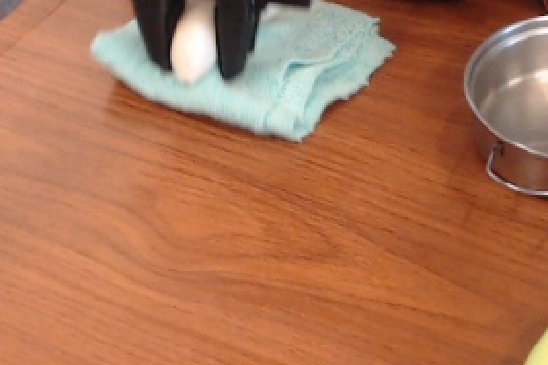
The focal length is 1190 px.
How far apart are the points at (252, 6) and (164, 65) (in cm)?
5.7
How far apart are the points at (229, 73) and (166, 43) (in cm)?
3.1
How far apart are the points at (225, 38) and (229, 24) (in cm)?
0.8
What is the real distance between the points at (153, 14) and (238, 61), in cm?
4.3
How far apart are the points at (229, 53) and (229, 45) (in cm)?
0.4
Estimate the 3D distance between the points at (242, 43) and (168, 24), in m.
0.038
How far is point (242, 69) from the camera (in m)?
0.537
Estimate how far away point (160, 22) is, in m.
0.523
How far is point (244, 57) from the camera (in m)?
0.531
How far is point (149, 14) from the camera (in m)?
0.521
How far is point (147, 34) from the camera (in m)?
0.530
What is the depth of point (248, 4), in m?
0.509
